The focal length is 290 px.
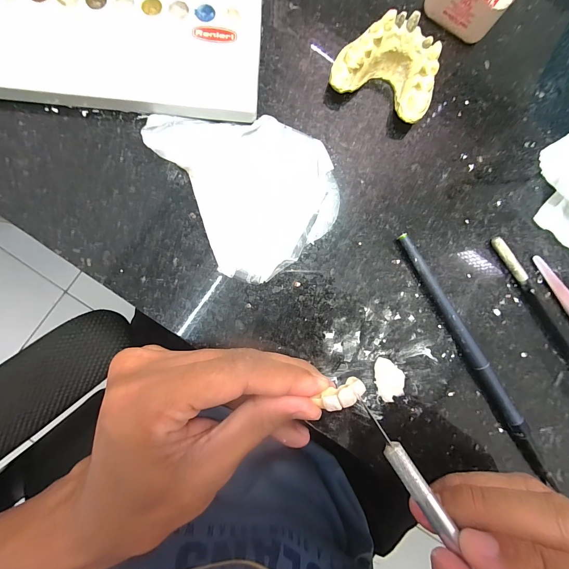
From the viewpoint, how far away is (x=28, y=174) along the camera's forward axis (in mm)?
153

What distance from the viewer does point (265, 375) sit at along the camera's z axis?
12.5cm

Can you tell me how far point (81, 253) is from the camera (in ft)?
0.505

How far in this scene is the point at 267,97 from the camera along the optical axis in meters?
0.163

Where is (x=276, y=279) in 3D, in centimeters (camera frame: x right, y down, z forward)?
(-0.5, -0.3, 16.1)

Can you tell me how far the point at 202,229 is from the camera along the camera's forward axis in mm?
159

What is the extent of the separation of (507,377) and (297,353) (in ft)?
0.405

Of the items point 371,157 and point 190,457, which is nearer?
point 190,457

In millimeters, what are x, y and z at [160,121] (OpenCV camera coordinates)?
(-66, -87, 155)

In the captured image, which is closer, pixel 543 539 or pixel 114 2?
pixel 543 539

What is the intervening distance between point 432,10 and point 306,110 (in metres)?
0.092

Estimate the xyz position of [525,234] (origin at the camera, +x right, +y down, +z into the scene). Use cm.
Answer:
(14.3, -3.0, 17.1)

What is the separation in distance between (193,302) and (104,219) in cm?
6.4

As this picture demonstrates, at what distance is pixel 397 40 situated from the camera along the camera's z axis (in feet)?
0.490

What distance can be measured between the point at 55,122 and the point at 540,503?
276mm

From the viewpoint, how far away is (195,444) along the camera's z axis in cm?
12.9

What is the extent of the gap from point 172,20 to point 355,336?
194mm

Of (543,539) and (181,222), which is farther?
(181,222)

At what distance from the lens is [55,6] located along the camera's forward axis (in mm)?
147

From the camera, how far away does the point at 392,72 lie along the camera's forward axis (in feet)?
0.535

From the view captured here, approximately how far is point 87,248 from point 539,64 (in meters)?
0.285
